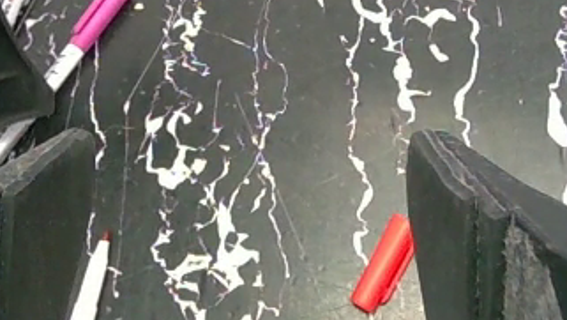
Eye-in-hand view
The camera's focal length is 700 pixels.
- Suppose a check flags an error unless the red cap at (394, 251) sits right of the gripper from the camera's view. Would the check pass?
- Yes
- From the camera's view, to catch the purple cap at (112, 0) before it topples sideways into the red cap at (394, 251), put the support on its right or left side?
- Right
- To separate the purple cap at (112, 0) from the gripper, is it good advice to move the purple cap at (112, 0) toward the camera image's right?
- No
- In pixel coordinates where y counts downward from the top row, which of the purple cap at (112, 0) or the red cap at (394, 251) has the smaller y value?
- The purple cap
